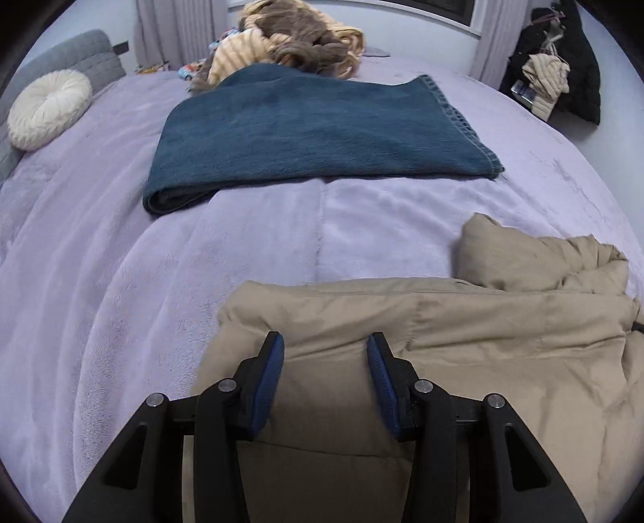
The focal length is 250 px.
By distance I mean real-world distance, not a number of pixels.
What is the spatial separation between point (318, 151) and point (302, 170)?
29 millimetres

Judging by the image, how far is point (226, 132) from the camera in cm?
22.4

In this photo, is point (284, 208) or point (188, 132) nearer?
point (284, 208)

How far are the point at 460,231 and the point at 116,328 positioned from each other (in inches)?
11.32

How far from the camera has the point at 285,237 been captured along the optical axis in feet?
0.59

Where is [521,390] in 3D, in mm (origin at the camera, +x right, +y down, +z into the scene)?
(117, 68, 102)

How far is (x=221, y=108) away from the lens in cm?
24.0

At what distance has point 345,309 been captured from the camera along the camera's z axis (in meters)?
0.12

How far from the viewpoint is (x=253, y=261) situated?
0.547ft

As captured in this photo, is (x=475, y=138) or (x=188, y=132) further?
(x=475, y=138)

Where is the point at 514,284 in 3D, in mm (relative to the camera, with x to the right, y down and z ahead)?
(122, 6, 127)

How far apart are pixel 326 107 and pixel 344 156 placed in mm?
104

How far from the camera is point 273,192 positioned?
8.06 inches

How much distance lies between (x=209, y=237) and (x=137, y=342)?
0.304ft

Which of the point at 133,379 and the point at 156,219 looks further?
the point at 156,219

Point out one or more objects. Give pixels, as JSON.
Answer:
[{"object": "round cream cushion", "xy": [48, 109]}, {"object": "grey headboard", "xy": [87, 54]}]

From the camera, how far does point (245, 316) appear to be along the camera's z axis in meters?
0.12

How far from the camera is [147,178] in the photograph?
20.7cm
